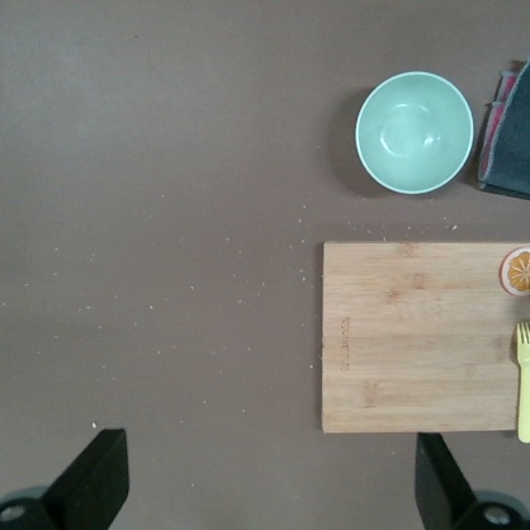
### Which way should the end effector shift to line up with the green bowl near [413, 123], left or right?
right

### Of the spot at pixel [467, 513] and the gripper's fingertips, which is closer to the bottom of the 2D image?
the spot at pixel [467, 513]

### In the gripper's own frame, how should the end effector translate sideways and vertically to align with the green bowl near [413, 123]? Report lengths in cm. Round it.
right: 13 centimeters; up: 17 centimeters

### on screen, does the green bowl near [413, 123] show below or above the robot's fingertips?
above

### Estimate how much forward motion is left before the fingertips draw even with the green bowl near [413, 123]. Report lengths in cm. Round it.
38 centimeters

